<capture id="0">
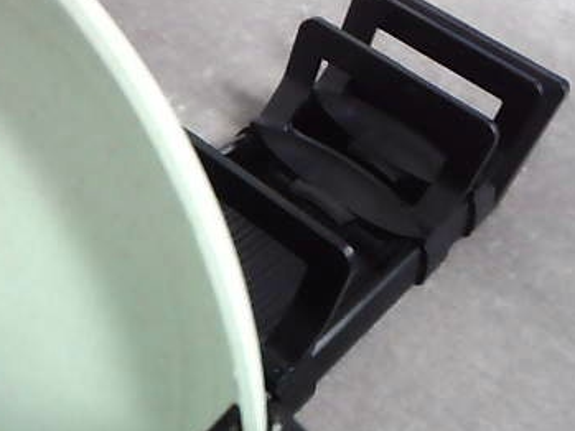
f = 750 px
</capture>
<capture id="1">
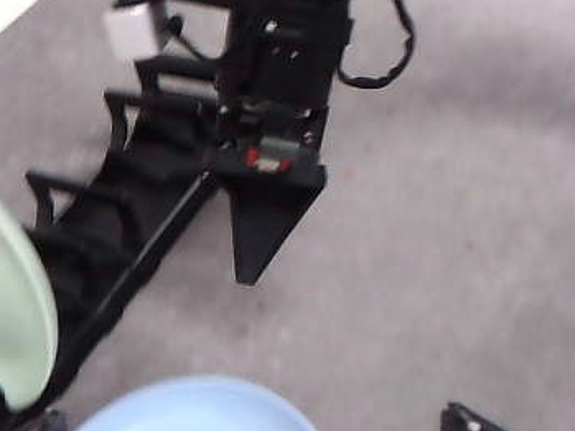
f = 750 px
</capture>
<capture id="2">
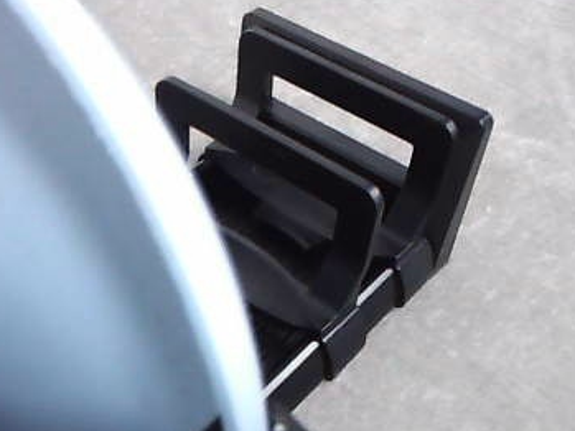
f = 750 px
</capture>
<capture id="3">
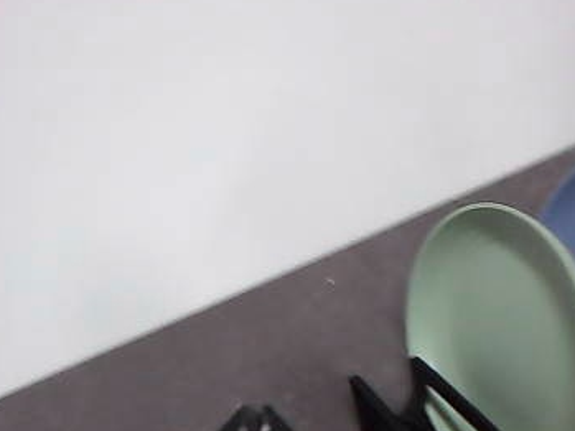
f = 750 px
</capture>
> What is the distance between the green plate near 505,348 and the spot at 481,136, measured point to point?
0.429 m
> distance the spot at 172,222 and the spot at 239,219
0.076 m
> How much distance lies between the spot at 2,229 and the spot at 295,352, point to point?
0.319 m
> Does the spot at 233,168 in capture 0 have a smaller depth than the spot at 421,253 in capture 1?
yep
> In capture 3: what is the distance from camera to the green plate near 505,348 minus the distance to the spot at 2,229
-0.211 m
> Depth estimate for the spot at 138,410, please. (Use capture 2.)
0.137 m
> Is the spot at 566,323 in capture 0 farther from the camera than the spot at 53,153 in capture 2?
yep
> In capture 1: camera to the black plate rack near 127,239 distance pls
0.591 m
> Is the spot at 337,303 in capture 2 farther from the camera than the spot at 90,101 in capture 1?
nope
